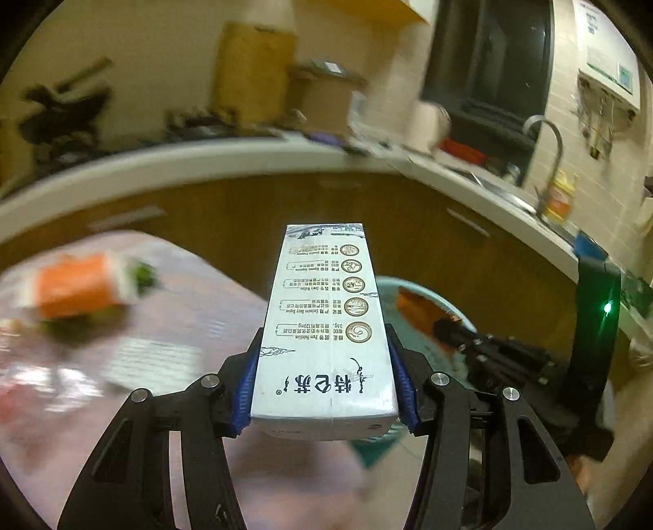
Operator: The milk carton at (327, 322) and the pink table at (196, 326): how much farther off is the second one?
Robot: 4.3 inches
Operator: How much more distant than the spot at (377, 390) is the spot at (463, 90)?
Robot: 33.3 inches
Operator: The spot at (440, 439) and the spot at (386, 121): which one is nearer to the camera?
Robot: the spot at (440, 439)
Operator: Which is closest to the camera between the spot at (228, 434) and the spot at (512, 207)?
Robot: the spot at (228, 434)
